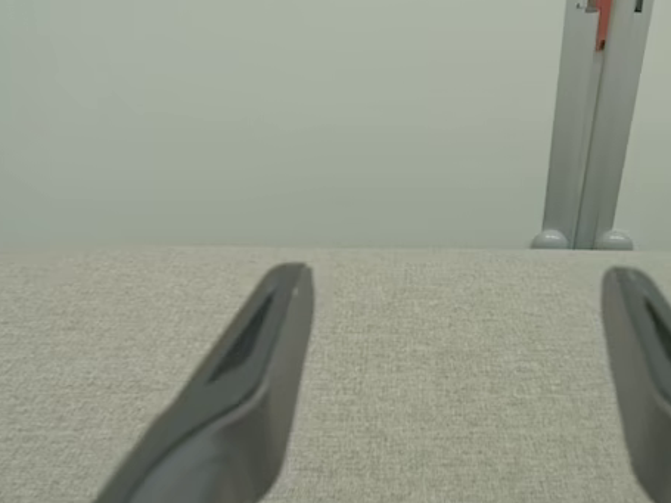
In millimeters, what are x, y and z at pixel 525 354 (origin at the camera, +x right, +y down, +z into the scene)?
(90, 49, 331)

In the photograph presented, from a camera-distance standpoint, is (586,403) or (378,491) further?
(586,403)

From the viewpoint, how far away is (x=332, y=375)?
325 millimetres

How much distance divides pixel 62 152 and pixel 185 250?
359 millimetres

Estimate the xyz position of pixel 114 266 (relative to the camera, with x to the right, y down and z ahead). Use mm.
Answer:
(-129, 9, 445)

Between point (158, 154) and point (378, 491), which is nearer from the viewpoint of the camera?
point (378, 491)

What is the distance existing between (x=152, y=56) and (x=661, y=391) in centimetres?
68.4

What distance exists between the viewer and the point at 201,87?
712 millimetres

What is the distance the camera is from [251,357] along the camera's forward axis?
0.287ft

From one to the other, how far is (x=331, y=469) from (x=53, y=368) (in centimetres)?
14.9

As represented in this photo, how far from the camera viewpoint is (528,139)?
0.703m

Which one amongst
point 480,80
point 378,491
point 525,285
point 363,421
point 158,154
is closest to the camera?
point 378,491

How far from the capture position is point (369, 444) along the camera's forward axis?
0.931ft

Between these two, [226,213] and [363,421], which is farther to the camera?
[226,213]

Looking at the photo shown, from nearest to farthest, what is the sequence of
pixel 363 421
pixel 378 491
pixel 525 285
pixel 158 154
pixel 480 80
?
pixel 378 491 < pixel 363 421 < pixel 525 285 < pixel 480 80 < pixel 158 154

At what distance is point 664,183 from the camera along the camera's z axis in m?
0.708

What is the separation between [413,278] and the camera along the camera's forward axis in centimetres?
41.3

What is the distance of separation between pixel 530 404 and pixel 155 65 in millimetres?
536

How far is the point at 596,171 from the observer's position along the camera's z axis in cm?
71.0

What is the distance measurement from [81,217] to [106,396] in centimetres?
50.5

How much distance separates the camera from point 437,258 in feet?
1.433

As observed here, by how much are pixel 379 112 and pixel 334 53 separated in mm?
71

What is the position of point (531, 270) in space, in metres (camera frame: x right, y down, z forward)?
(0.117, 0.011, 0.418)
